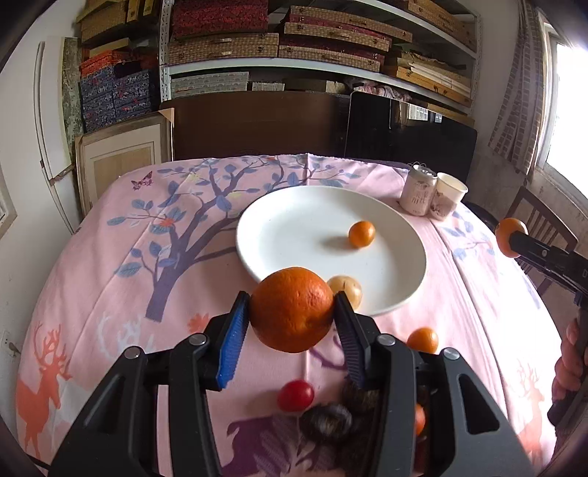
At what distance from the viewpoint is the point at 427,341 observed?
0.582ft

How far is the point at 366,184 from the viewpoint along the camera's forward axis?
476mm

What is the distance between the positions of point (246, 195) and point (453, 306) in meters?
0.387

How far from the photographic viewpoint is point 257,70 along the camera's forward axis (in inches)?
36.20

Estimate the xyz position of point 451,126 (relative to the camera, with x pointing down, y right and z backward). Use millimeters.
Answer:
(-692, 963, -973)

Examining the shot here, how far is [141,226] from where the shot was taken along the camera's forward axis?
314 mm

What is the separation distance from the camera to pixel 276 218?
0.335 metres

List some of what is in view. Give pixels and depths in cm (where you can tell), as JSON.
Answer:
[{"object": "white plate", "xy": [294, 228], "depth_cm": 33.3}, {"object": "pale yellow fruit", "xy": [347, 288]}, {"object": "wooden chair", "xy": [533, 220]}, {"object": "red tomato", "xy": [295, 394], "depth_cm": 14.7}]

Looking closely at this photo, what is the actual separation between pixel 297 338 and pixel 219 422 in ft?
0.436

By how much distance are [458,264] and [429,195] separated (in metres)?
0.146

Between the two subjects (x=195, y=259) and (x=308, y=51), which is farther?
(x=308, y=51)

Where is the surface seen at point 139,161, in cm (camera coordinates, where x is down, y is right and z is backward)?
(-39.7, -75.4, -89.0)

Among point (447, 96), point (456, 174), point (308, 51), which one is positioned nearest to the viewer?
point (308, 51)

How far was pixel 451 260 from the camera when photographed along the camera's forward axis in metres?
0.308

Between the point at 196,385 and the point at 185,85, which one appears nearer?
the point at 196,385

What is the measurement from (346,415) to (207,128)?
1.150m

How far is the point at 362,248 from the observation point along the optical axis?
313 mm

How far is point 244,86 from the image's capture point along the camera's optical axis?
906 mm
